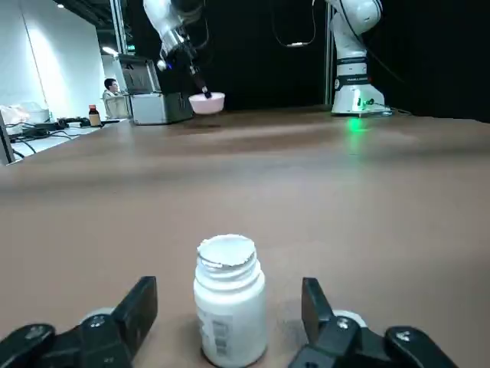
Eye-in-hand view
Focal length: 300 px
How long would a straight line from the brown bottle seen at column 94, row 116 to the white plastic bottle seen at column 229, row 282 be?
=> ~1433 mm
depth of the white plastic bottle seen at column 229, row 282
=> It's 125 mm away.
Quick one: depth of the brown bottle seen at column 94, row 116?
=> Maybe 1334 mm.
